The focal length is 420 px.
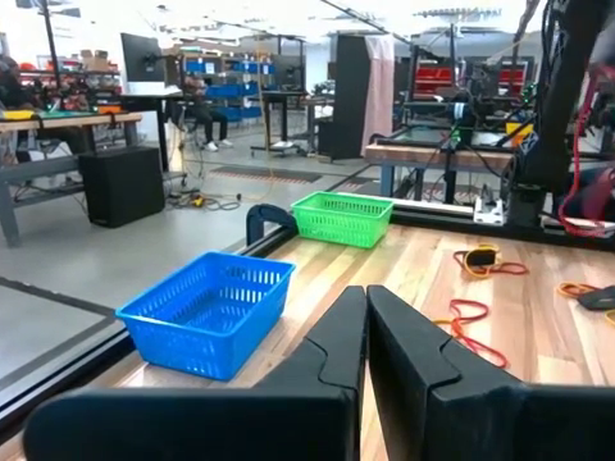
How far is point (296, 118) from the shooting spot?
5.75 metres

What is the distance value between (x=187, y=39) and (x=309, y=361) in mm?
5163

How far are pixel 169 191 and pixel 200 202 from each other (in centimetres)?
47.2

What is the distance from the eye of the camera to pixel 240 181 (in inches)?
187.18

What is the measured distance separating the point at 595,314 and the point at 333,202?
1.449 ft

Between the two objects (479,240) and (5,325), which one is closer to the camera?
(479,240)

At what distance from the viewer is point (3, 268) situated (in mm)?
2641

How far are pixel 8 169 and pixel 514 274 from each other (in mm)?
3358

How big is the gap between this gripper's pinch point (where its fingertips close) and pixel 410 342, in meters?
0.04

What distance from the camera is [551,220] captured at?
0.70m

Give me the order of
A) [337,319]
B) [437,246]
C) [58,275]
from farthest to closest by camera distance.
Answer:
[58,275] → [437,246] → [337,319]

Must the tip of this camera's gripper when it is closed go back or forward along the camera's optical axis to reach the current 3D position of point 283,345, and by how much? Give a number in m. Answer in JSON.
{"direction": "forward", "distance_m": 0.304}

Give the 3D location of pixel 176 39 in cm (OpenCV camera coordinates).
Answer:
(-140.3, -205.6, 453.3)

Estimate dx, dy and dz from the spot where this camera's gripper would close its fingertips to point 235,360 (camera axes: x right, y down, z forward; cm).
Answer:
(-7.8, 9.2, 25.0)

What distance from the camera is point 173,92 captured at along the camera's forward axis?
3781mm

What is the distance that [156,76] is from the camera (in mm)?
3749

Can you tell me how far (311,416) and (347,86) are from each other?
15.628 feet

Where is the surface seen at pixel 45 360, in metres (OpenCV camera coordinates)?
(-1.099, 0.548, 1.789)

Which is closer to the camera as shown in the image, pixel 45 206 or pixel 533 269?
pixel 533 269

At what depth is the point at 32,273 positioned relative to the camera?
8.469 ft

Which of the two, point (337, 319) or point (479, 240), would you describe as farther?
point (479, 240)

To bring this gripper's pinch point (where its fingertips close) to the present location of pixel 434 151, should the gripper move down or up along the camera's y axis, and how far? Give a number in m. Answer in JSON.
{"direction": "up", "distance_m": 0.348}

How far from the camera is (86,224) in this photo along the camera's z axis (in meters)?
3.42

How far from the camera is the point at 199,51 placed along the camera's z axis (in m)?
4.62

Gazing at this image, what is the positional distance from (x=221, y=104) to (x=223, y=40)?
0.70 metres

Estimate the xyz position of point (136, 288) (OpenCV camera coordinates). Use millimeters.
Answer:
(-964, 331, 2396)

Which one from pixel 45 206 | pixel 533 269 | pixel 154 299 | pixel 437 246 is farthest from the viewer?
pixel 45 206
